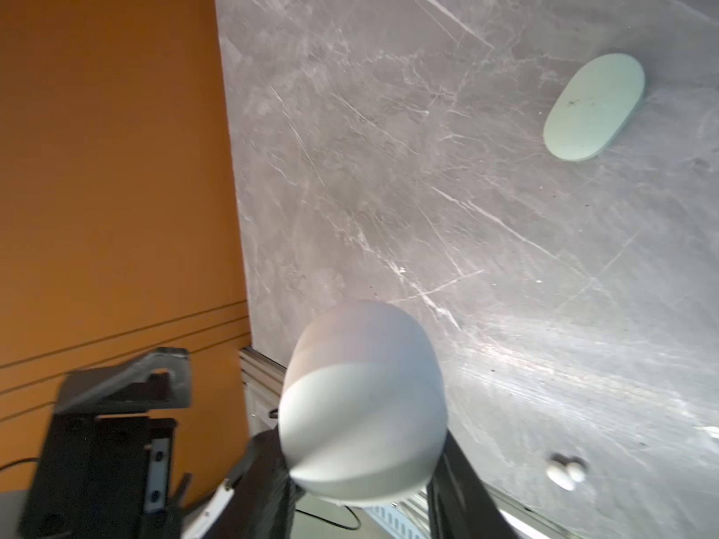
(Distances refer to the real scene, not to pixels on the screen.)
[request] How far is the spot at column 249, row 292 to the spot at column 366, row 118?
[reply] about 41.2 cm
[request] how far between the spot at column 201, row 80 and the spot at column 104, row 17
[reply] about 15.1 cm
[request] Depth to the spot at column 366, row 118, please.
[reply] about 34.1 cm
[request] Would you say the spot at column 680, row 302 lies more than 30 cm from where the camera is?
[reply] no
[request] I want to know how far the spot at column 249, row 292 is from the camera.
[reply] about 61.6 cm
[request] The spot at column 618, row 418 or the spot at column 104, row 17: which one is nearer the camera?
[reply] the spot at column 618, row 418
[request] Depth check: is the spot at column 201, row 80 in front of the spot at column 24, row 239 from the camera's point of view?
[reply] no
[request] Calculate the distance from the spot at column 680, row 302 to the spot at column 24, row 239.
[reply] about 74.1 cm
